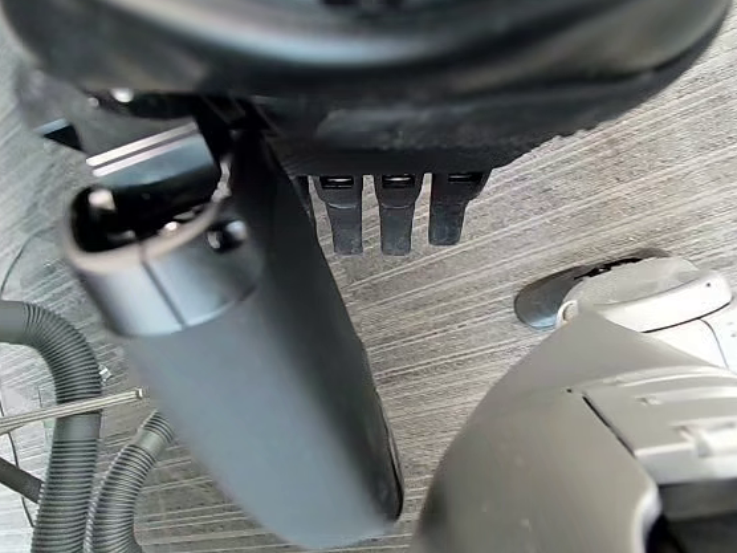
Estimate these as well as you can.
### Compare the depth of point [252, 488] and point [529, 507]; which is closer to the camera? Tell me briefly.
Looks like point [252, 488].

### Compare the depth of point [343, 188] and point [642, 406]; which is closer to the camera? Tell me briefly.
Looks like point [642, 406].

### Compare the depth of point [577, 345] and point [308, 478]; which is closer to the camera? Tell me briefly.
Looks like point [308, 478].

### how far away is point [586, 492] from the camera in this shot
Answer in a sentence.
It's roughly 9.6 cm from the lens.

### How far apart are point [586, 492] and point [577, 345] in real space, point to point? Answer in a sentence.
It's about 6.0 cm.

